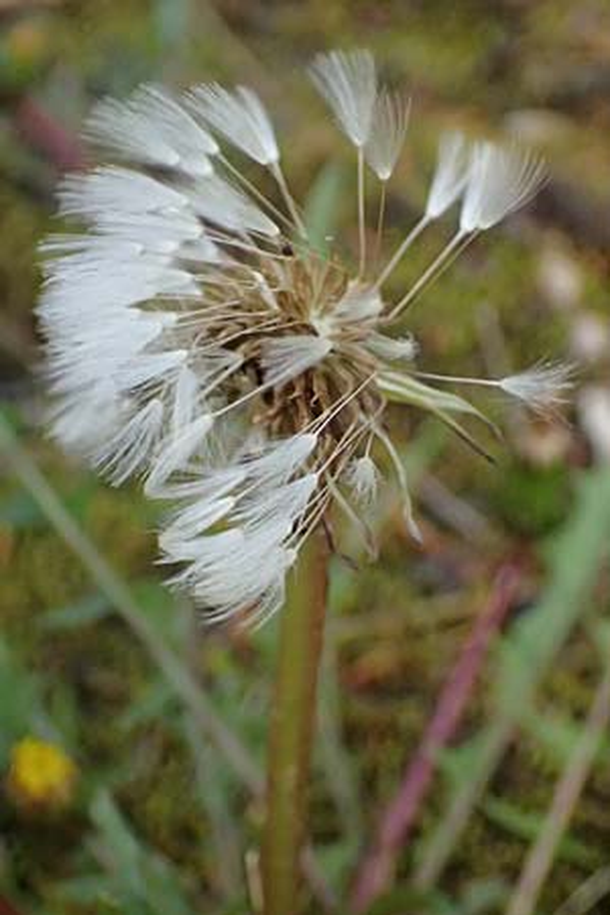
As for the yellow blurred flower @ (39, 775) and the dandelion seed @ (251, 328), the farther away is the yellow blurred flower.
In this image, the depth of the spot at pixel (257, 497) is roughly 21.3 centimeters.
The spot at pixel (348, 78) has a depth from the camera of 23.8 centimeters.
